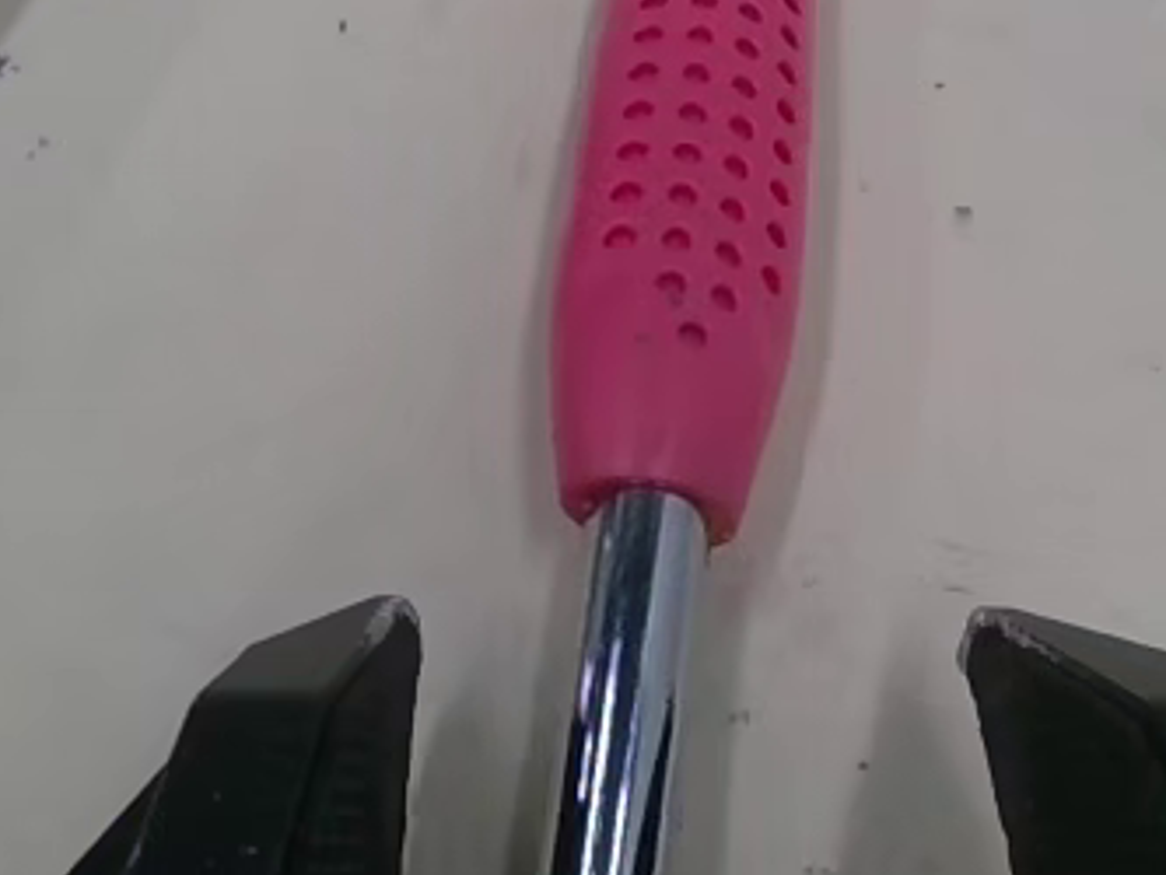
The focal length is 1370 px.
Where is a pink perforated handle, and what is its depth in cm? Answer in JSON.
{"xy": [684, 239], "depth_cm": 11.8}
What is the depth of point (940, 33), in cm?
15.0
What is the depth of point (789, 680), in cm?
11.3
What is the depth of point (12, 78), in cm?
14.0
